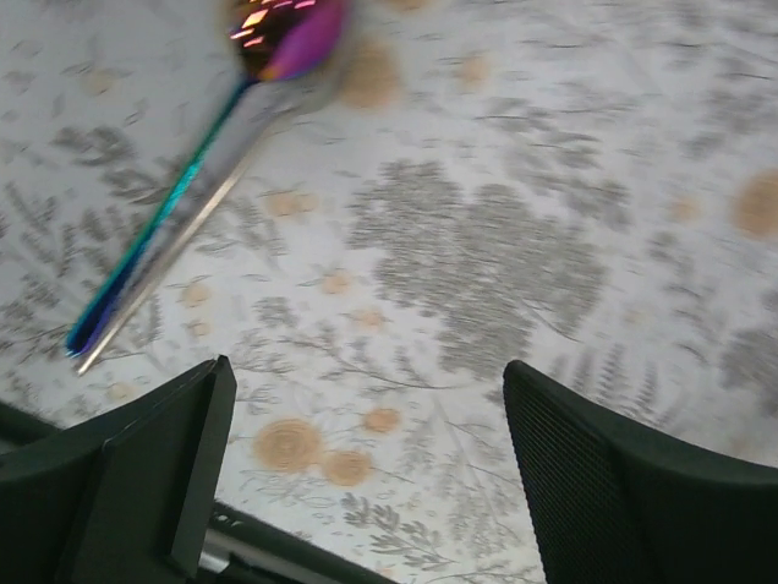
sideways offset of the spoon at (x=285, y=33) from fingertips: Left: 3 cm
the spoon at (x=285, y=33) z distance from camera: 20 cm
